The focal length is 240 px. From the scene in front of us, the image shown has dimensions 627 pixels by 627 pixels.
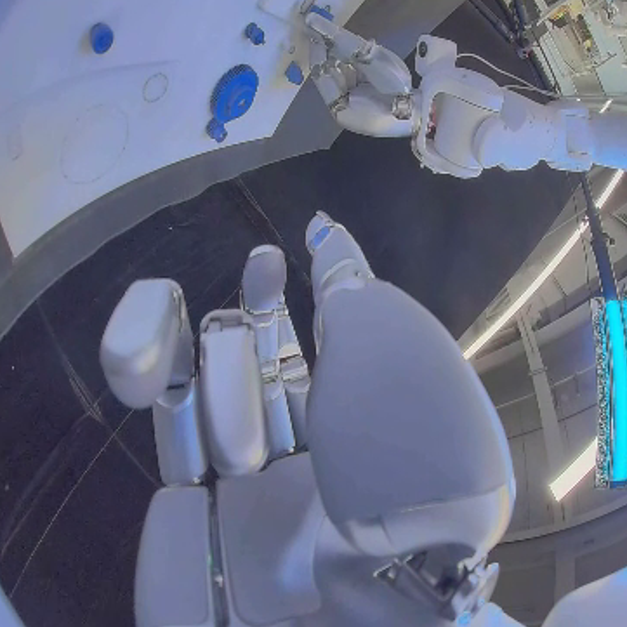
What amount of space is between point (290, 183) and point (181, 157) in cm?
83.2

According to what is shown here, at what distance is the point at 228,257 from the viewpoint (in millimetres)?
898

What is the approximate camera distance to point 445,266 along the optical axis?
1.07 m

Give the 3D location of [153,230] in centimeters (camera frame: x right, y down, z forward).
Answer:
(-57.7, -23.4, 71.8)

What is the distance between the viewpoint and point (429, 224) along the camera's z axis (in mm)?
1016

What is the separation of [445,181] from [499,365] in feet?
7.70

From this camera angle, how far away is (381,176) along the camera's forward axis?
0.97 meters

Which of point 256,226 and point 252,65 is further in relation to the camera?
point 256,226

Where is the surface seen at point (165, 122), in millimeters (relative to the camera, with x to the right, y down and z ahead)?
(-152, -151, 181)

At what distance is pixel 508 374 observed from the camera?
7.073 feet

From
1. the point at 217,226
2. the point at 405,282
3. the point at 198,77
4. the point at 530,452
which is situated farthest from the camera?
the point at 530,452

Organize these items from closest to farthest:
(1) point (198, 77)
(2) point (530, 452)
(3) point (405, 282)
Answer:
(1) point (198, 77) < (3) point (405, 282) < (2) point (530, 452)

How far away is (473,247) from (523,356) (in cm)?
198.5

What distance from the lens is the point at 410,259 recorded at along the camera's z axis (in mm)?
1080

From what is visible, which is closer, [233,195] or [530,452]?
[233,195]

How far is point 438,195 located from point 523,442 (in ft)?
8.70

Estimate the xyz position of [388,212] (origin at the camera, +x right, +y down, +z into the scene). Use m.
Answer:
(0.345, -0.380, 1.022)

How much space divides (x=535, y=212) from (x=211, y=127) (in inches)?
62.01

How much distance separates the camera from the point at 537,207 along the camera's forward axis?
2.955 ft

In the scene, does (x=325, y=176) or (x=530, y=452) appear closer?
(x=325, y=176)

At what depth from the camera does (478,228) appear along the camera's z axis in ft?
3.24

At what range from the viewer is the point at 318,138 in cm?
60.3

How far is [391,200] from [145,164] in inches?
39.95
